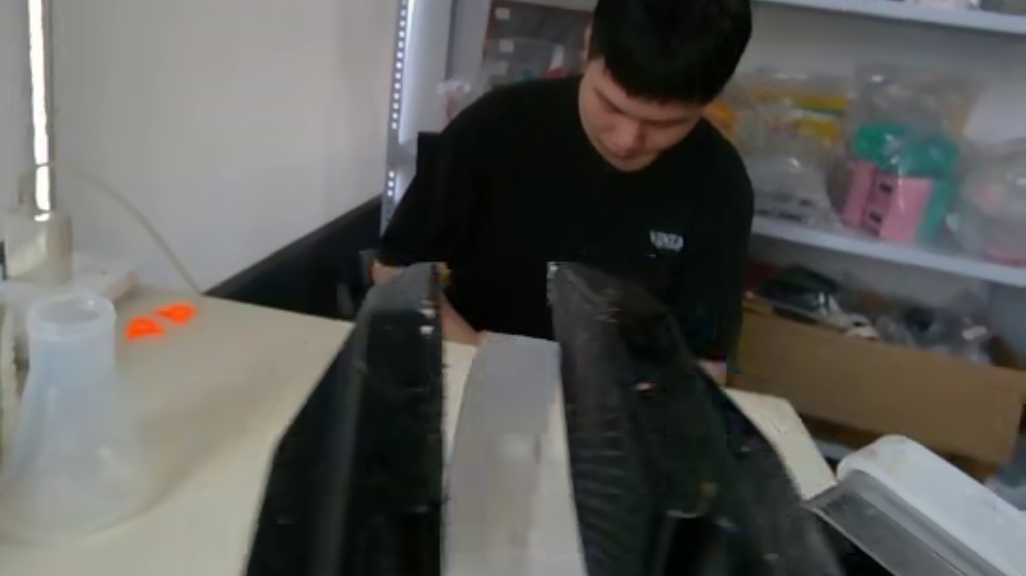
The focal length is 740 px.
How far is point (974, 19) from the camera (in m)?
1.384
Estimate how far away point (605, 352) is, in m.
0.076
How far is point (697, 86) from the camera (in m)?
0.796
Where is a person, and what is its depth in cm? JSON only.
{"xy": [652, 176], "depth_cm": 97.5}
